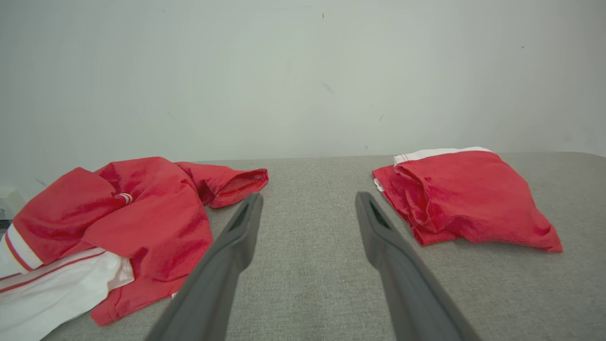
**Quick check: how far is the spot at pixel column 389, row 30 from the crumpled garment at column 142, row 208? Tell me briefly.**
635 mm or so.

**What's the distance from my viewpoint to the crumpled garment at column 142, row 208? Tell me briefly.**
242 mm or so.

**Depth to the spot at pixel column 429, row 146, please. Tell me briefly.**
731 mm or so.

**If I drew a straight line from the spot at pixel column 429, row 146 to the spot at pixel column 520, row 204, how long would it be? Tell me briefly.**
Around 546 mm, point to point.

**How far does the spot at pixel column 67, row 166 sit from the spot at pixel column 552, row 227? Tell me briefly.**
Just about 1045 mm.

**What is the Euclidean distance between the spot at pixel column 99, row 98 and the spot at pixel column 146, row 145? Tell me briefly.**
156 mm

